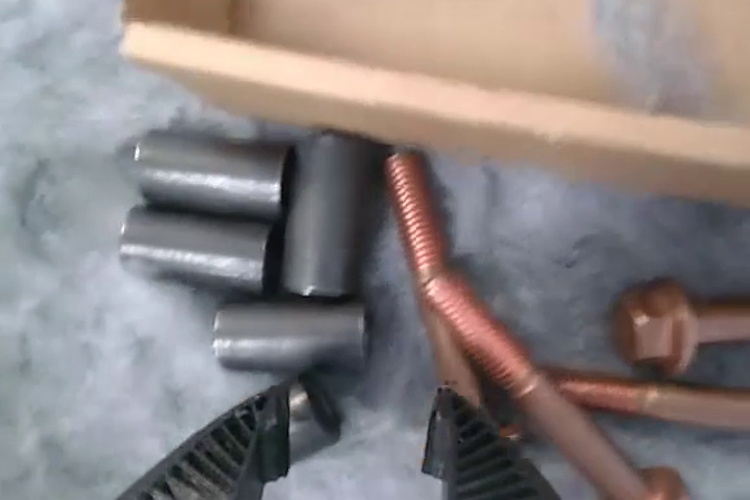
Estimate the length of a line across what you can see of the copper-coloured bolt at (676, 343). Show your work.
Actual size: about 1.8 cm
Edges: (668, 374), (689, 298)
Size in the image = sqrt((689 - 668)^2 + (374 - 298)^2) = 79 px
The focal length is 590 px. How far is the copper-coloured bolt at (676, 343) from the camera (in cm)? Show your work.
Depth = focal length * actual size / size in the image = 590 * 1.8 / 79 = 13.4 cm
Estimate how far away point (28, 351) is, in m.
0.165
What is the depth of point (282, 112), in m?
0.136
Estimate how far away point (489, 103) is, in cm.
10.3
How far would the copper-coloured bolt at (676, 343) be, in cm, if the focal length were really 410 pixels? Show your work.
Depth = focal length * actual size / size in the image = 410 * 1.8 / 79 = 9.3 cm
